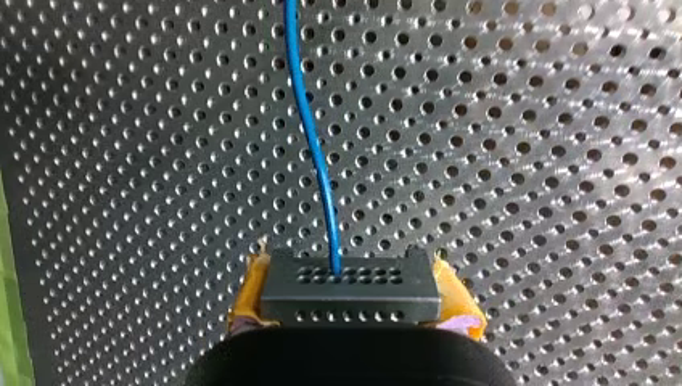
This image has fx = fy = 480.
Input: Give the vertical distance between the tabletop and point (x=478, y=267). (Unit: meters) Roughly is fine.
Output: It's 0.00 metres up.
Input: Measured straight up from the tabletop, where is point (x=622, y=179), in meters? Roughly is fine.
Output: It's 0.00 metres up.
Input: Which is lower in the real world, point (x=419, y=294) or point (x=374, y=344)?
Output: Point (x=419, y=294) is lower.
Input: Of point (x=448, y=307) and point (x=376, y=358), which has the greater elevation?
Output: Point (x=376, y=358) is higher.
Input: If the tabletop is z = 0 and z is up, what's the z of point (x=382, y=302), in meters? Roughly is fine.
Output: Its height is 0.21 metres.
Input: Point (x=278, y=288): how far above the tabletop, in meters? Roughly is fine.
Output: Its height is 0.21 metres.
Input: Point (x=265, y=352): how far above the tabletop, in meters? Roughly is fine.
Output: It's 0.25 metres up.
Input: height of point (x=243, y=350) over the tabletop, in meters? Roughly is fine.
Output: It's 0.25 metres up.
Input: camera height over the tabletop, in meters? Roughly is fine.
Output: It's 0.31 metres up.
